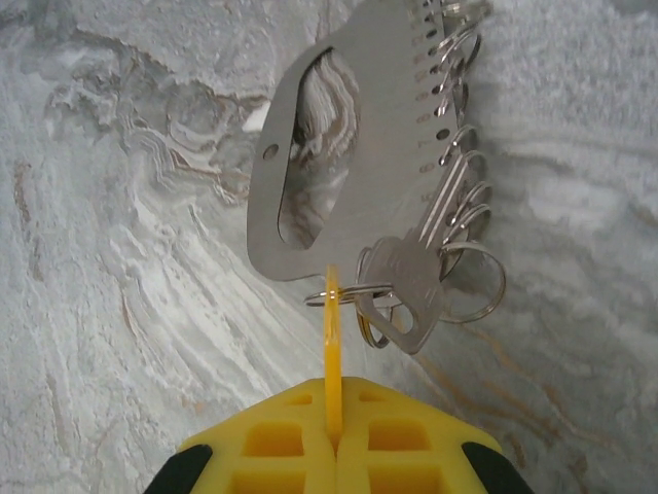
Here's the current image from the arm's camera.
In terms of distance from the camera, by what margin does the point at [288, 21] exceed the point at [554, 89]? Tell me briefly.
The point at [288, 21] sits 73 millimeters further back.

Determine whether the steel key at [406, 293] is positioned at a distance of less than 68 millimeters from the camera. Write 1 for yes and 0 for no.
0

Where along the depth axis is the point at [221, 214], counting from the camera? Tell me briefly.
It's about 181 millimeters away.

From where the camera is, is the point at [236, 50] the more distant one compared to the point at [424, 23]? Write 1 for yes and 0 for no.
1

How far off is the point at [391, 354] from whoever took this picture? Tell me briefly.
Depth: 127 millimeters.

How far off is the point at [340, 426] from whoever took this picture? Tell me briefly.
The depth is 69 millimeters.

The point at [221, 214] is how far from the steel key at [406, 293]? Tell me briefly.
Roughly 104 millimeters.

